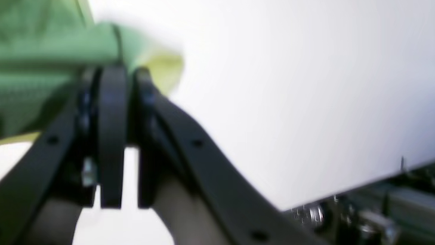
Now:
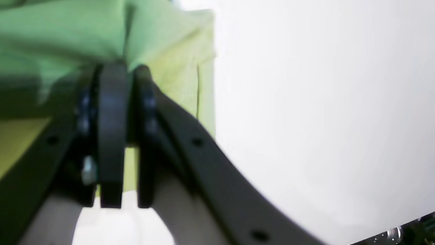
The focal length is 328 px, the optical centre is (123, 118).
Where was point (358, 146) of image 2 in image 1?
[269, 117]
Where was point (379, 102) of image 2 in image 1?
[281, 79]
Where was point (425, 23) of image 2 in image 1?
[309, 14]
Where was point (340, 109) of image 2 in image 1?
[246, 81]
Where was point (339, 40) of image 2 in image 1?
[235, 22]
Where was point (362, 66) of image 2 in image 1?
[259, 46]
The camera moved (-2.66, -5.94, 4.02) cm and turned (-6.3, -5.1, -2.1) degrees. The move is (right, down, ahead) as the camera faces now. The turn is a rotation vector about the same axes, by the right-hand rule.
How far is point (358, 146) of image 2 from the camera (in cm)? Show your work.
In image 1: (269, 117)
Lens distortion: small
With the camera's turn undone = (269, 117) rotated by (6.3, 5.1, 2.1) degrees = (307, 86)
Parallax in y = 86 - 146 = -60 px
Pixels from centre = 86 - 118 = -32 px
Depth = (focal length · move down - pixels from centre · move ahead) / parallax = (328 · (-5.94) - (-32) · 4.02) / (-60) = (-1948.32 - (-128.64)) / (-60) = -1819.68 / (-60) = 30.3 cm
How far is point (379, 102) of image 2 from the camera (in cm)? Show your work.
In image 1: (281, 79)
Lens distortion: small
With the camera's turn undone = (281, 79) rotated by (6.3, 5.1, 2.1) degrees = (324, 46)
Parallax in y = 46 - 102 = -56 px
Pixels from centre = 46 - 118 = -72 px
Depth = (focal length · move down - pixels from centre · move ahead) / parallax = (328 · (-5.94) - (-72) · 4.02) / (-56) = (-1948.32 - (-289.44)) / (-56) = -1658.88 / (-56) = 29.6 cm
